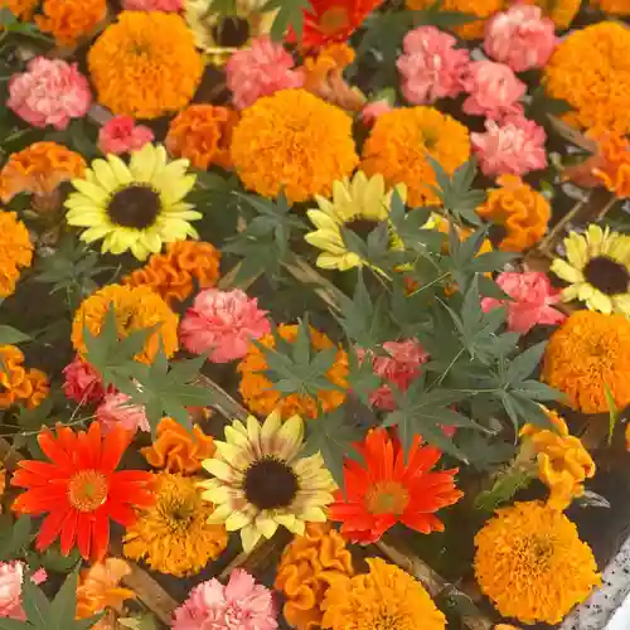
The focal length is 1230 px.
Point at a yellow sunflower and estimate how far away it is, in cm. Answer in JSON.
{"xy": [266, 480], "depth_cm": 70.1}
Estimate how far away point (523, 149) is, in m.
0.820
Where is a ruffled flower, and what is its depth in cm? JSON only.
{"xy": [49, 93], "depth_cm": 81.0}
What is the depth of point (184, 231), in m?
0.763
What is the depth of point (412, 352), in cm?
72.2
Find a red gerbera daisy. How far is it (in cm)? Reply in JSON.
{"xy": [81, 489], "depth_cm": 68.7}
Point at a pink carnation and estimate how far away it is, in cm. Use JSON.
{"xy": [222, 324], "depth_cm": 74.1}
